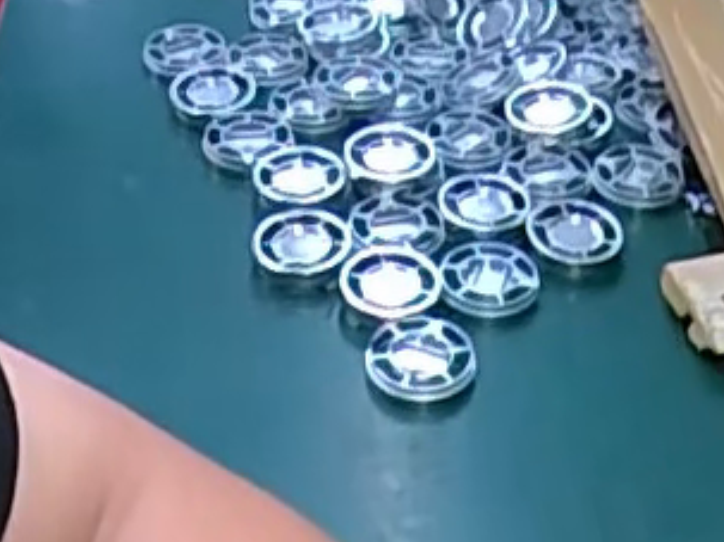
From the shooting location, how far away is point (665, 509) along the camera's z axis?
46.5 cm

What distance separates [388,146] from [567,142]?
0.267 ft

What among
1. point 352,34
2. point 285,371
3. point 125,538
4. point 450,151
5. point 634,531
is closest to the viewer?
point 125,538

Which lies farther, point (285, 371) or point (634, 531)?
point (285, 371)

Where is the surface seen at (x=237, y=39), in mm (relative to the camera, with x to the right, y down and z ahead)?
(-60, -113, 671)

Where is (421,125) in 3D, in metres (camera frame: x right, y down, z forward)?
(0.027, -0.066, 0.620)

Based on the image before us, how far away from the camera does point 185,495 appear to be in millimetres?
350

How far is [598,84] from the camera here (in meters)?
0.656

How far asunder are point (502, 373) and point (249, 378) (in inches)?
4.05

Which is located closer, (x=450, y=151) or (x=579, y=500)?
(x=579, y=500)

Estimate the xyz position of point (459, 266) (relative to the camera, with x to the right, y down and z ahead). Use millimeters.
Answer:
(39, -2, 546)

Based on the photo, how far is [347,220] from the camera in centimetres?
56.8

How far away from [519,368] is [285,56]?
0.225m

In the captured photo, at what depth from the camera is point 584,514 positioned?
46.5 cm

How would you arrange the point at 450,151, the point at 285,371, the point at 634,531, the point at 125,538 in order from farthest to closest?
the point at 450,151
the point at 285,371
the point at 634,531
the point at 125,538

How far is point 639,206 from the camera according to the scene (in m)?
0.590

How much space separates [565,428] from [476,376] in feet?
0.122

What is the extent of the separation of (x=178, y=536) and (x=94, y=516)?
2.1cm

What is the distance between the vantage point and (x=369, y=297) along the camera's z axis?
0.534 meters

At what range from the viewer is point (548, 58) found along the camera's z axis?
660 mm

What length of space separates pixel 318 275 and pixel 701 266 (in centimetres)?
15.0

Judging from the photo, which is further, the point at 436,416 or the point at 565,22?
the point at 565,22

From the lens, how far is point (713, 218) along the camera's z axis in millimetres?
591
